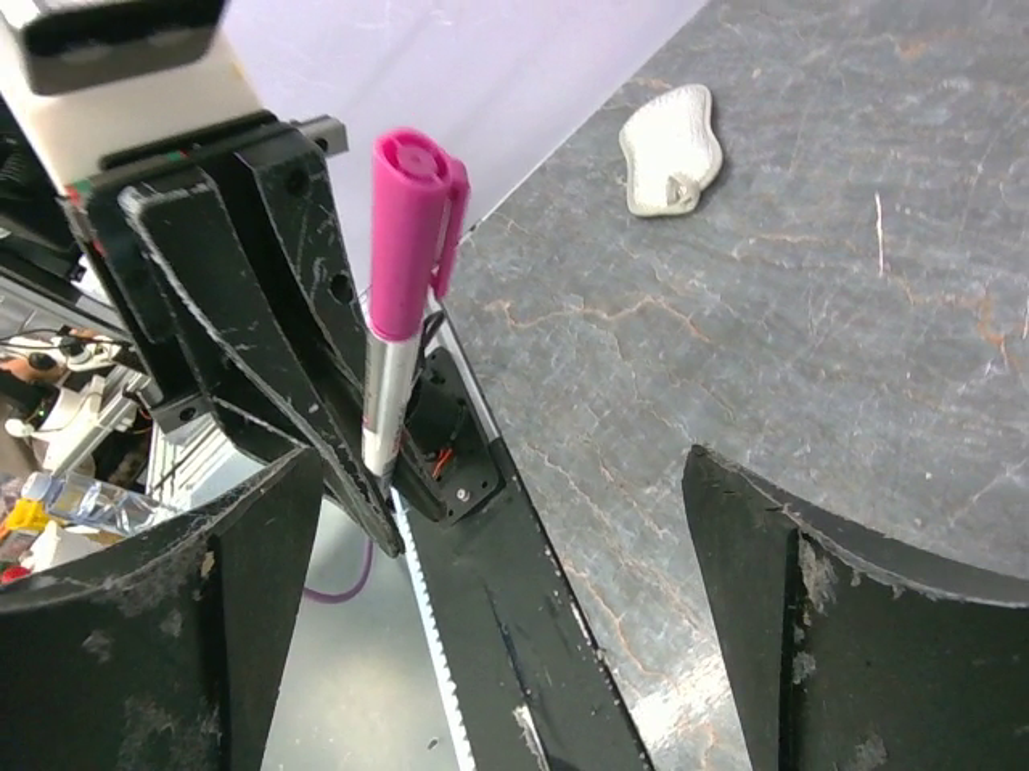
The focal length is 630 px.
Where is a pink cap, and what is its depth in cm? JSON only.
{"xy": [420, 185], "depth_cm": 9.1}
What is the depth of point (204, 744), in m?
0.09
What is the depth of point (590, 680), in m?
0.40
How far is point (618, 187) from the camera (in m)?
0.61
